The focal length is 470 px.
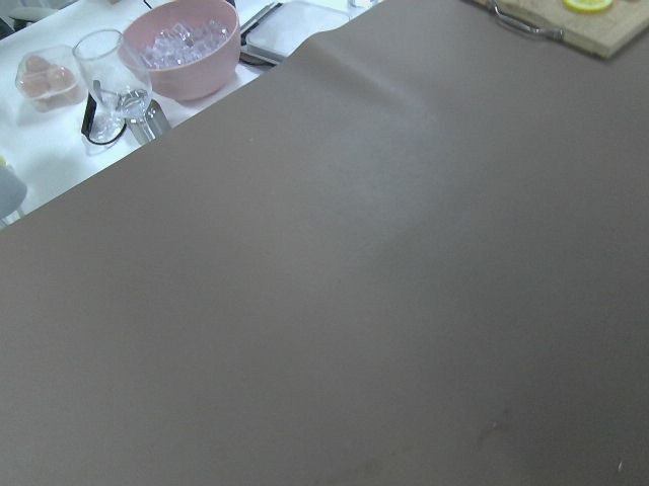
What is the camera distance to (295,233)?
1.574ft

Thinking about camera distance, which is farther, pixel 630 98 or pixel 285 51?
pixel 285 51

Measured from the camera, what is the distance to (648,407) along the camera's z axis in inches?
13.58

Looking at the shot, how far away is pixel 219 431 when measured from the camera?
368 mm

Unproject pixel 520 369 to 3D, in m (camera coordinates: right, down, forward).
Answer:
(0.155, 0.098, 0.373)

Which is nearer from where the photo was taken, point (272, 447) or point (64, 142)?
point (272, 447)

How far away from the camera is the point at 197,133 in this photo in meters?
0.59

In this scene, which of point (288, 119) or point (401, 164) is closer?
point (401, 164)

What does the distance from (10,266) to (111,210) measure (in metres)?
0.11

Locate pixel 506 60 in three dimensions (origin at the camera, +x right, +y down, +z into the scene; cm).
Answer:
(23.6, -24.2, 61.2)

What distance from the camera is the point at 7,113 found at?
2.773 feet

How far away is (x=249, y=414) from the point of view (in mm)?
374

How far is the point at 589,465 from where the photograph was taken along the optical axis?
0.33 m

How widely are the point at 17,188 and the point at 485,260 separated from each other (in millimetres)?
569

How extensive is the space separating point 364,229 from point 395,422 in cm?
19.1

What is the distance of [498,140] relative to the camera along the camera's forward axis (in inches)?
20.84

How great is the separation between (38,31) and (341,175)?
2.944 feet

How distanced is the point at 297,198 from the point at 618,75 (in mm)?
420

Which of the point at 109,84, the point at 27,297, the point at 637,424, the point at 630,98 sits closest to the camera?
the point at 637,424

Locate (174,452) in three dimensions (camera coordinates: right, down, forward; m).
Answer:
(-0.115, 0.159, 0.362)

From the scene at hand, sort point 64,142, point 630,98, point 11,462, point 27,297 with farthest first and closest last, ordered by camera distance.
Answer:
point 64,142
point 630,98
point 27,297
point 11,462

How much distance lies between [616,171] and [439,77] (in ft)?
0.79

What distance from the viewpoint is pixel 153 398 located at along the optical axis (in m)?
0.39
